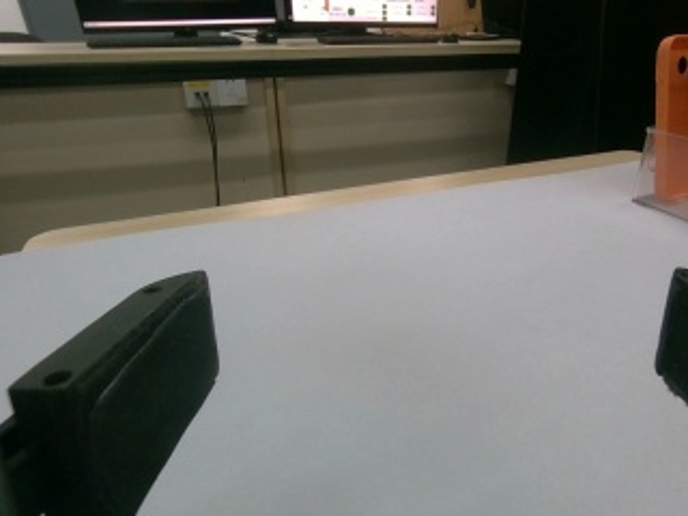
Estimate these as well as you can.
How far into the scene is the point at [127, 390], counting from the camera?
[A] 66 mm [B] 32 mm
A
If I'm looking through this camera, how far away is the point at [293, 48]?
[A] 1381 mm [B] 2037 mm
A
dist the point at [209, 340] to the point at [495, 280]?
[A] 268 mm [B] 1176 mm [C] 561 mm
A
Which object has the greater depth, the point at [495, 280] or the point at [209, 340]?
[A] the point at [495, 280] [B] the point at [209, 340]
A
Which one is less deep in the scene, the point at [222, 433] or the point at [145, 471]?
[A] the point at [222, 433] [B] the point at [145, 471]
B
